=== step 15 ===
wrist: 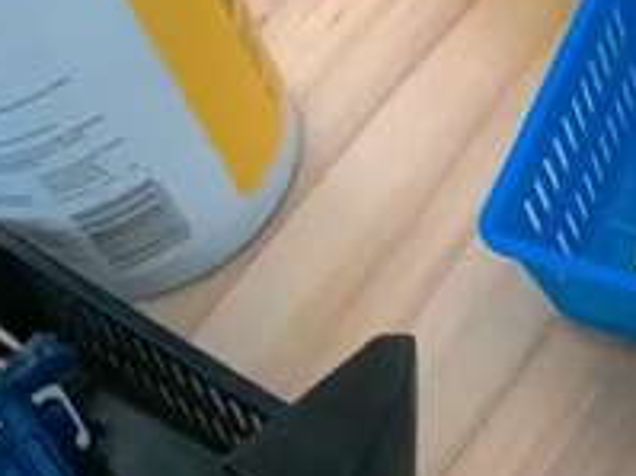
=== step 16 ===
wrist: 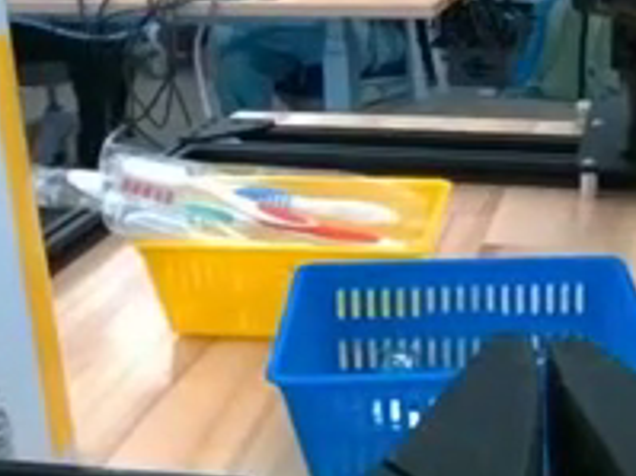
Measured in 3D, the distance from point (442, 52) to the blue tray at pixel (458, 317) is 289.8 cm.
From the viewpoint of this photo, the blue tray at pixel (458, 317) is 48.8 cm away.
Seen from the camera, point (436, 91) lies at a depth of 327.5 cm.
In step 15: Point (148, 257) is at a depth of 31.7 cm.
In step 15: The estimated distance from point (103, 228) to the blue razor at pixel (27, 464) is 6.8 cm.
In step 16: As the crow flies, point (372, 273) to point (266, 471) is 10.5 cm.
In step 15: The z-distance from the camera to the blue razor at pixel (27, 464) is 29.7 cm.
